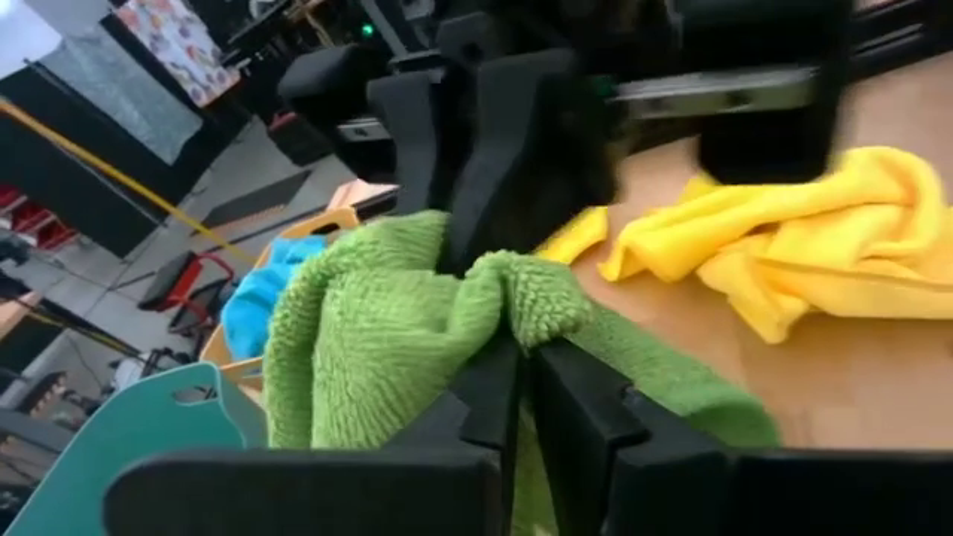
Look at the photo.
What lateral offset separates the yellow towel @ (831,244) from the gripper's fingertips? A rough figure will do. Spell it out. eighteen centimetres to the right
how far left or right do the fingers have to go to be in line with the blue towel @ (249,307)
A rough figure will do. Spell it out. twenty-four centimetres to the left
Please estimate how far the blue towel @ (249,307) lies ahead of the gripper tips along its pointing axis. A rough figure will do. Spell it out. thirty-four centimetres
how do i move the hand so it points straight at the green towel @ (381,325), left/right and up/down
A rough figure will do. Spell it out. three centimetres to the left, one centimetre up
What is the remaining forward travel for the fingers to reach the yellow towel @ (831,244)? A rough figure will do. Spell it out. fifteen centimetres
